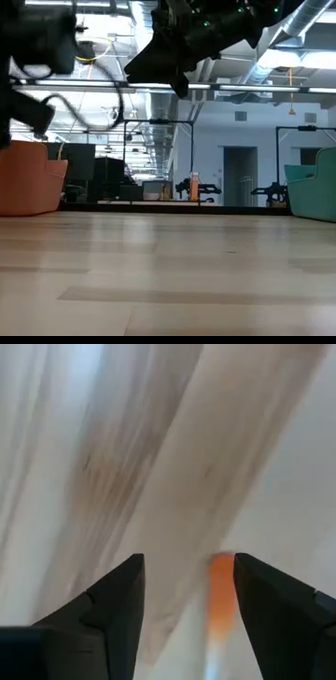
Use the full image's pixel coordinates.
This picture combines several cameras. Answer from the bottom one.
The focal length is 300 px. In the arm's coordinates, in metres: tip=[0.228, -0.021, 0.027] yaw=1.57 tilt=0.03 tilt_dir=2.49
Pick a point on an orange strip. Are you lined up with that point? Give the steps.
Orange strip: pixel (222, 590)
Going straight down, the gripper lands at: (182, 530)
Offset right in the image ≈ 0.022 m
Offset up in the image ≈ -0.034 m
Image right, in the arm's axes = (cos(yaw), sin(yaw)) = (cos(1.57), sin(1.57)) = (0.001, 1.000)
Image up, in the arm's axes = (-sin(yaw), cos(yaw)) = (-1.000, 0.001)
Move = offset right × image right + offset up × image up = 0.022 × (0.001, 1.000) + (-0.034) × (-1.000, 0.001) = (0.034, 0.022) m
New position = tip + move = (0.228, -0.021) + (0.034, 0.022) = (0.262, 0.001) m
Distance to move = √(0.034² + 0.022²) = 0.040 m
Lined up (within 0.02 m)? 0.040 ≥ 0.02, so no
